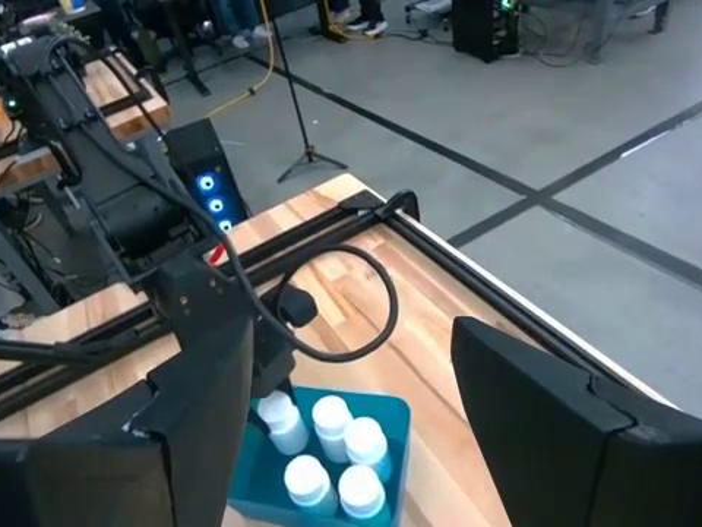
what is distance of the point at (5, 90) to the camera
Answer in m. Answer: 0.43 m.
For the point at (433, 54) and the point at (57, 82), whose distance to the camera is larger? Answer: The point at (433, 54).
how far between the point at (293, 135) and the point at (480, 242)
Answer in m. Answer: 1.67 m.
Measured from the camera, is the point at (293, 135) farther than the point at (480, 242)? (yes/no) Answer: Yes.
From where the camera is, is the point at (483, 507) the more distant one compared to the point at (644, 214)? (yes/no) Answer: No.
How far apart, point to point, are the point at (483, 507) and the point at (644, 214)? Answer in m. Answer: 1.92 m.
